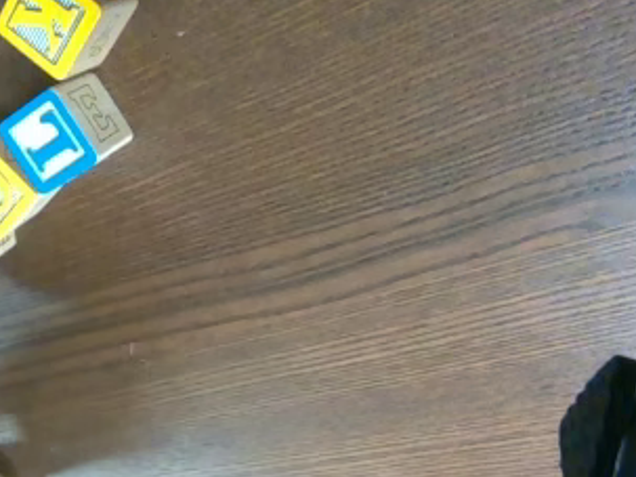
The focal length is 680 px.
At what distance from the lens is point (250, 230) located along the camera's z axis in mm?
259

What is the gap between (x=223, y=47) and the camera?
0.23 m

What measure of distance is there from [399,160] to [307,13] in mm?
58

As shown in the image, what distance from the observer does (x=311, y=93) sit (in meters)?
0.23

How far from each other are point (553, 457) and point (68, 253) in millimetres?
203

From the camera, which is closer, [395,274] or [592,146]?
[592,146]

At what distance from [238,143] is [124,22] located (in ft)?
0.20

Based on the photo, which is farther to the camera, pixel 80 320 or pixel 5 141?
pixel 80 320

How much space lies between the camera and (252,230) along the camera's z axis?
25.8 centimetres

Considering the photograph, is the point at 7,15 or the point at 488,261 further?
the point at 488,261

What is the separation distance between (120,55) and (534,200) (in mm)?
150

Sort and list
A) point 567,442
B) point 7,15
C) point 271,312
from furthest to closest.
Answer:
1. point 271,312
2. point 7,15
3. point 567,442

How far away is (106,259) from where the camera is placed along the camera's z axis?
276mm

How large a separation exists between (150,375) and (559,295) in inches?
6.49

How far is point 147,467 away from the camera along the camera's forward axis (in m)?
0.32

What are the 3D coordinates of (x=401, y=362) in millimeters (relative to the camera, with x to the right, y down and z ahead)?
(30, 46, 272)

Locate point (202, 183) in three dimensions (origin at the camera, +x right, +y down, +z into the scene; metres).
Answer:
(-0.044, -0.021, 0.254)

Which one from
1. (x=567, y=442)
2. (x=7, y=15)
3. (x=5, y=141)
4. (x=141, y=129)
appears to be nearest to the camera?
(x=567, y=442)

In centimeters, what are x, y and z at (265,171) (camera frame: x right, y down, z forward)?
(-1.9, -2.4, 24.8)

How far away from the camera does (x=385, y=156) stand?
23.8cm

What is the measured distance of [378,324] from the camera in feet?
0.87

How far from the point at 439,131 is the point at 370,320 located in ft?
0.25

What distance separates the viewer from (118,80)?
0.793ft
